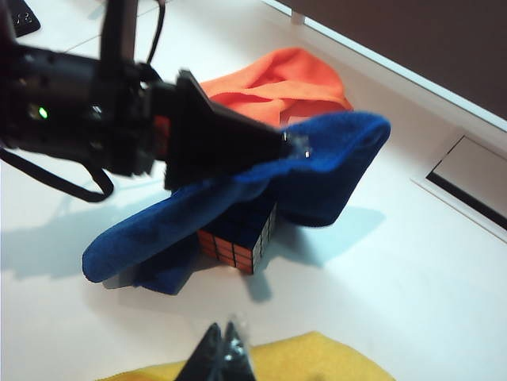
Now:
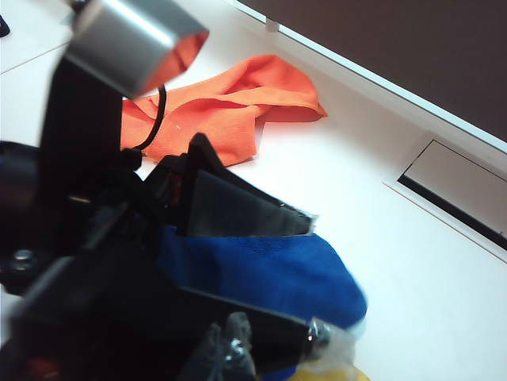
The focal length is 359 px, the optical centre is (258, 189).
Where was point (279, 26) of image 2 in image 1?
[304, 19]
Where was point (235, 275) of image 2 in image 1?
moved
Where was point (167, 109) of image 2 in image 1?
hidden
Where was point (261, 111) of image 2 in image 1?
[286, 105]
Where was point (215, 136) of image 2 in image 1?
hidden
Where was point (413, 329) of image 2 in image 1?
[440, 330]
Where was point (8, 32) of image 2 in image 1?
[39, 26]
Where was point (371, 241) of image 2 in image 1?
[397, 239]
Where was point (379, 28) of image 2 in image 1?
[410, 21]
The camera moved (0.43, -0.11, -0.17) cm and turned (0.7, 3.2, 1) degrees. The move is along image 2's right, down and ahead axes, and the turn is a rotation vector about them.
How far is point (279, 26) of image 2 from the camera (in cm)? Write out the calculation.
Match in image 1: (304, 19)
Lens distortion: small
Corrected for the turn = (304, 19) rotated by (-0.7, -3.2, -1) degrees = (281, 25)
Parallax in x = 281 − 279 = 2 px, too small to triangulate
Depth ≈ 60.8 cm
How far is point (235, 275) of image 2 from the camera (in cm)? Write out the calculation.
Match in image 1: it moved, so can't triangulate
Depth ≈ 31.1 cm
